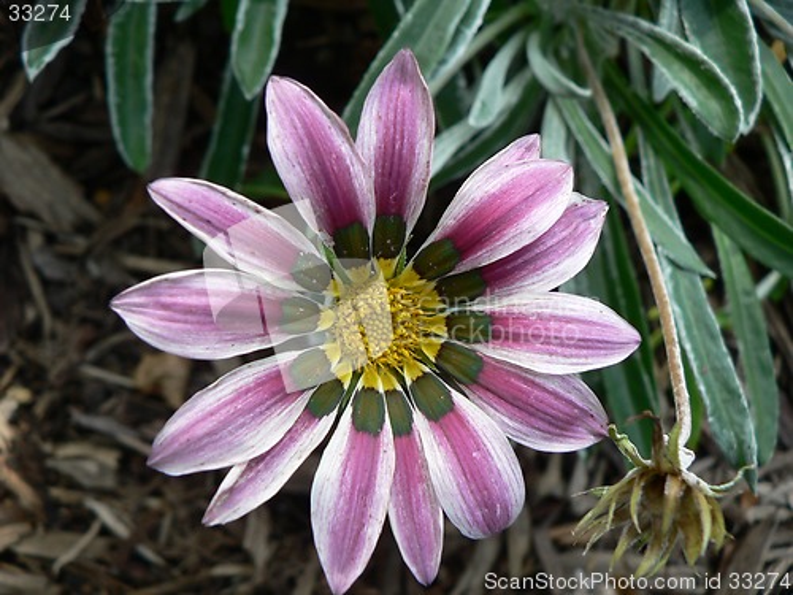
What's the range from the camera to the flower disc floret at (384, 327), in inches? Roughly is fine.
9
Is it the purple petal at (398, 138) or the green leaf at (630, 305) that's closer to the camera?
purple petal
